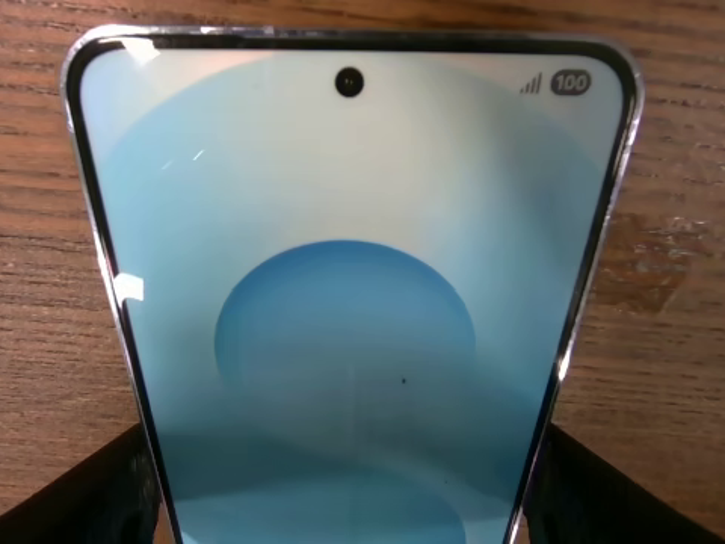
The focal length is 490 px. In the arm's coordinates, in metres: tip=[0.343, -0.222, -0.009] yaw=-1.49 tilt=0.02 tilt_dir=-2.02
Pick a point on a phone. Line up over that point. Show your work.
Phone: pixel (349, 182)
Spot straight below the gripper: (340, 446)
Gap right in the image ~ 0.000 m
Gap up in the image ~ 0.055 m
Image right, in the arm's axes = (cos(yaw), sin(yaw)) = (cos(-1.49), sin(-1.49)) = (0.081, -0.997)
Image up, in the arm's axes = (-sin(yaw), cos(yaw)) = (0.997, 0.081)
Move = gap right * image right + gap up * image up = 0.000 * (0.081, -0.997) + 0.055 * (0.997, 0.081) = (0.055, 0.004) m
New position = tip + move = (0.343, -0.222) + (0.055, 0.004) = (0.398, -0.218) m
Length of the move = sqrt(0.055**2 + 0.004**2) = 0.055 m
Lined up to begin with (within 0.02 m)? 0.055 >= 0.02, so no
